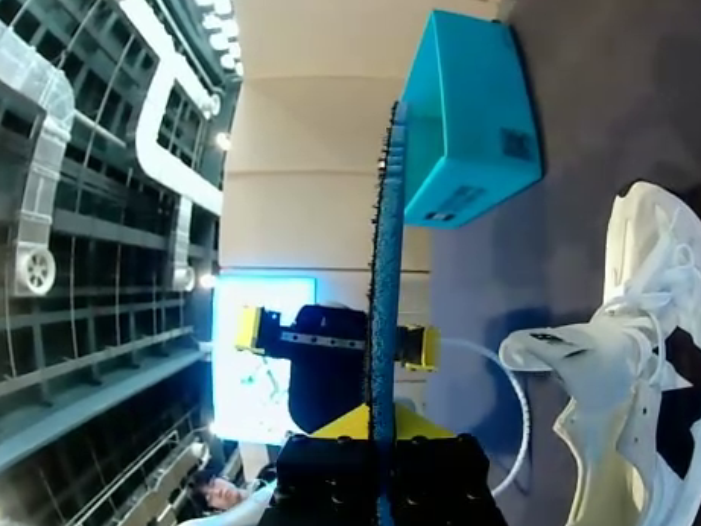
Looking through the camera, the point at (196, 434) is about 213.5 in away.
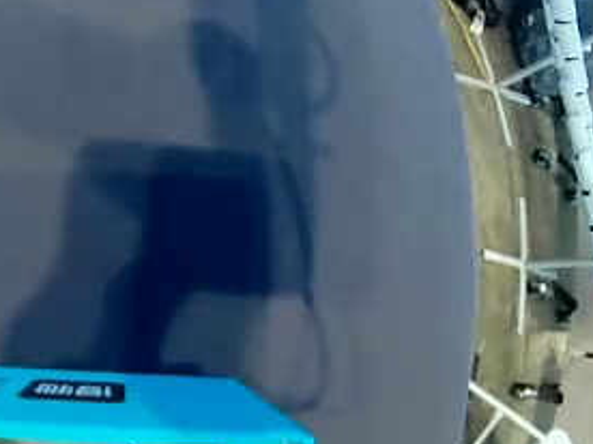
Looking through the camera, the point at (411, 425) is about 14.5 in away.
